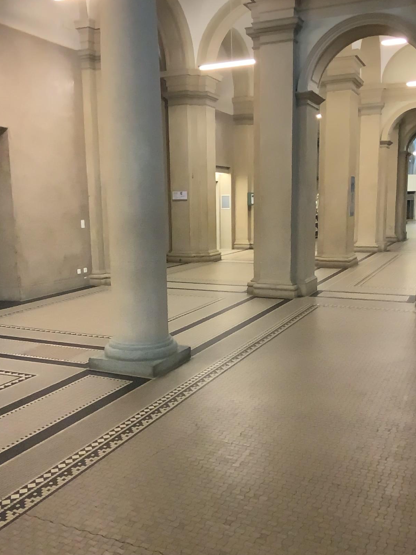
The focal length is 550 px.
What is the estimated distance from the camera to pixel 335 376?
4.69 metres

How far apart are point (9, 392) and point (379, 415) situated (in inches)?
113

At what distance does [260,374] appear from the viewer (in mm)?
4866

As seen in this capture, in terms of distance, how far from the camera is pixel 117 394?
4.45m

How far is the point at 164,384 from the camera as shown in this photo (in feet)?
15.4

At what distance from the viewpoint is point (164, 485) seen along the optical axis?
9.89 feet

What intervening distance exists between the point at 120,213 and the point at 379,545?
3.44 metres

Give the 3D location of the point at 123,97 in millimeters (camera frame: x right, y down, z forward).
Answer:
(-756, -1606, 4921)

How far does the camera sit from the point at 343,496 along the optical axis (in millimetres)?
2867

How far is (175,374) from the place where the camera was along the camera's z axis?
4946 millimetres

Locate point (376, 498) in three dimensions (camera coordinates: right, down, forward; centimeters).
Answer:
(88, 115, 284)

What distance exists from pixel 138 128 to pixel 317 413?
2910 mm

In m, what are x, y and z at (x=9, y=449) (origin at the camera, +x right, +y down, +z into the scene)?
(-1.24, 1.08, 3.48)

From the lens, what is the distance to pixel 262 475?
10.2ft

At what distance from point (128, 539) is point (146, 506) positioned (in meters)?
0.28

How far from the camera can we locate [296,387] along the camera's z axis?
4500mm
